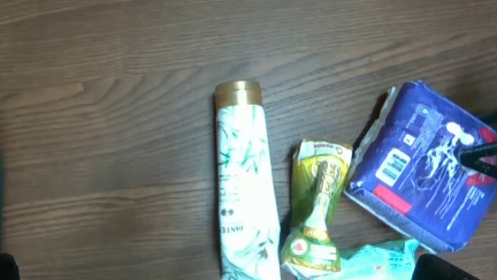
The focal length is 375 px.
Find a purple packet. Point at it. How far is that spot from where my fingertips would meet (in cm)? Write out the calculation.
Where the fingertips would meet: pixel (203, 275), depth: about 9.5 cm
Purple packet: pixel (424, 166), depth: about 35.3 cm
Ahead = object depth - fingertip depth = 35.3 - 9.5 = 25.8 cm
Right of the fingertips: about 20.8 cm
Down from the fingertips: about -1.1 cm
Total distance = sqrt(ahead^2 + right^2 + down^2) = sqrt(25.8^2 + 20.8^2 + (-1.1)^2) = 33.2 cm
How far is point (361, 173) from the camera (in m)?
0.361
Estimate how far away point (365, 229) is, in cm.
40.4
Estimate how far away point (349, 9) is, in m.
0.435
